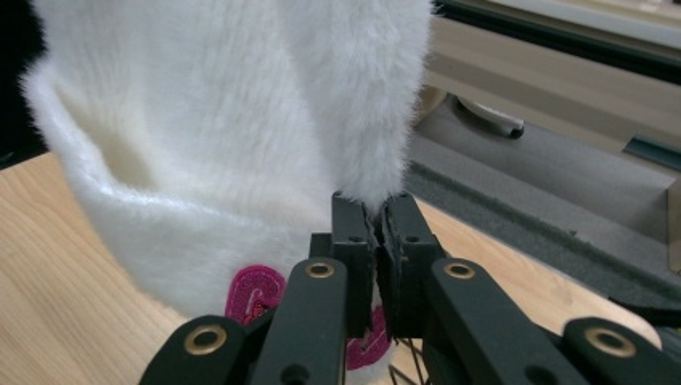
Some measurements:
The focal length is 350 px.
Give the 3D distance separating the spot at (259, 143) and the spot at (315, 268). (in inches) Roughly is fine.
Answer: About 3 inches, straight-line.
Is the folded brim near (378, 151) farther from the camera than the spot at (508, 202), or is it the other way around?
Answer: Probably the spot at (508, 202).
how far is the spot at (381, 40) from the folded brim near (378, 151) in real life
(in inches) Roughly is fine.
Answer: Somewhere around 1 inch.
Tell me how far into the scene the spot at (73, 360) sits, measured from the camera. (in inches) Roughly is fine.
Answer: Close to 13 inches.
How far off is the spot at (315, 268) from whoever took this picture in inches? Roughly is fine.
Answer: It's about 3 inches away.
Measure how far the spot at (103, 307) and the spot at (508, 202) are from each other. (in inches) Roughly is fine.
Answer: Looks like 56 inches.
Depth ordering question: the spot at (381, 40) in front of the spot at (633, 90) relative to the camera? Yes or no?
Answer: yes
Less than 8 inches from the camera: is that where the spot at (259, 143) is? Yes or no?
Answer: yes
